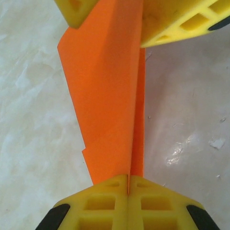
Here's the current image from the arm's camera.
Query: depth from camera for the orange paper plane at (108, 96)
[cm]
Result: 12.5 cm, roughly.
Query: Which is the far one, pixel (225, 100) or pixel (81, 79)?
Result: Pixel (81, 79) lies farther out.
Query: Roughly how far is pixel (224, 213) from pixel (3, 101) in the actual scene? [cm]
Result: 18.1 cm or so.
Query: Find the depth of pixel (193, 101). [cm]
Result: About 12.3 cm from the camera.
Query: Of the two, pixel (224, 213) and pixel (3, 101), which is closest to the camera?
Result: Should be pixel (224, 213).
Query: What depth does the camera see pixel (186, 136) at? [cm]
Result: It's 11.7 cm away.
Query: Along the viewing direction, how far away is pixel (216, 171)? [cm]
Result: Depth: 10.6 cm.
Query: need distance the orange paper plane at (108, 96) to pixel (216, 171)
[cm]
Result: It comes to 8.1 cm.
